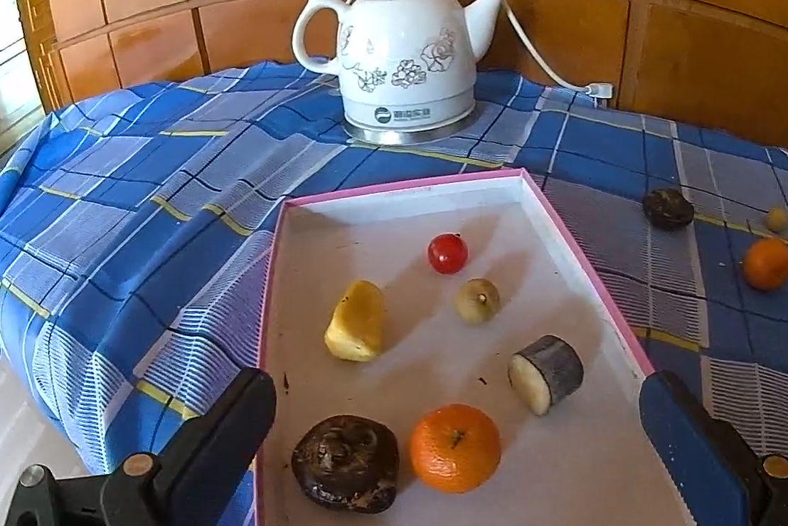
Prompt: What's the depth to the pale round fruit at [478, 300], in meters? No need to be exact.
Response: about 0.24 meters

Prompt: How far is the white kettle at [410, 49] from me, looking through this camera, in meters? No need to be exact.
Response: about 0.38 meters

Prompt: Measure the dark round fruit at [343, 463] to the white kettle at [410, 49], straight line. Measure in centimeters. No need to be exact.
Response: about 35 centimeters

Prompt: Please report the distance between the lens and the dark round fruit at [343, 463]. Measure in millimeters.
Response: about 161 millimeters

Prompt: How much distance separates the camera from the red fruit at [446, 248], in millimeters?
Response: about 273 millimeters

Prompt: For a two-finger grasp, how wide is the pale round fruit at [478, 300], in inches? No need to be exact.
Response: about 1 inch

